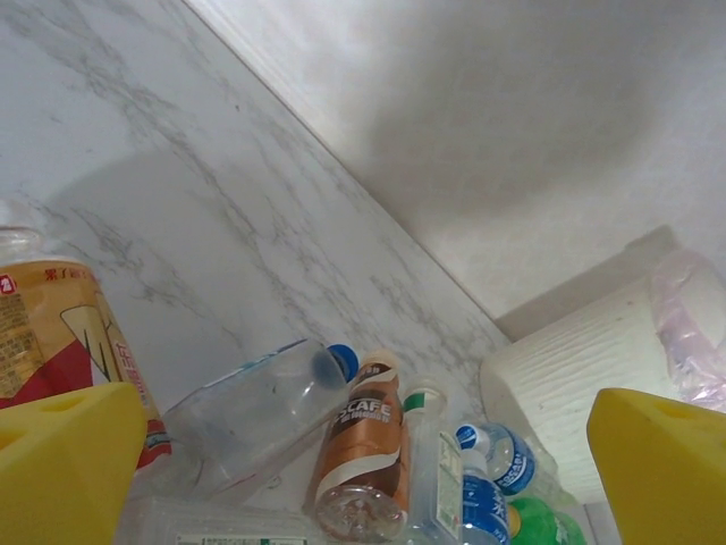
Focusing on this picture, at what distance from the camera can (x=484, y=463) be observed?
0.409m

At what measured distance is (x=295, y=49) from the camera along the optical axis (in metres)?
0.512

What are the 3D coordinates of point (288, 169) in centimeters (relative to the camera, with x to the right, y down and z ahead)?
(-7.9, -10.9, 48.0)

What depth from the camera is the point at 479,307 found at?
2.636 ft

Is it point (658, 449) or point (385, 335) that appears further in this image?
point (385, 335)

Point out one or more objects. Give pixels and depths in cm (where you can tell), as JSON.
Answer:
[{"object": "brown-labelled bottle", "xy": [369, 447], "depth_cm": 27.6}, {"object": "clear bottle", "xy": [255, 409]}]

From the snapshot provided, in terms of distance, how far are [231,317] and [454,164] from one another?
1.335ft

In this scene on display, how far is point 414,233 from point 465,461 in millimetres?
370

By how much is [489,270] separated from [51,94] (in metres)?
0.627

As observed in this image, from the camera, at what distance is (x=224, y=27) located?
498 mm

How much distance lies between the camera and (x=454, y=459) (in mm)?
340

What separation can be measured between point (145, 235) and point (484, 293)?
0.609 metres

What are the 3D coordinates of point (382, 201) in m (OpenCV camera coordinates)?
(0.031, -0.101, 0.650)

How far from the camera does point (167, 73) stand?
1.285ft

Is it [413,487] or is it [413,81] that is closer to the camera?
[413,487]

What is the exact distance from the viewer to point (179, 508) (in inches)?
6.54

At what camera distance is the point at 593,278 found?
0.746 meters

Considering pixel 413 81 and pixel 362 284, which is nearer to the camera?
pixel 362 284
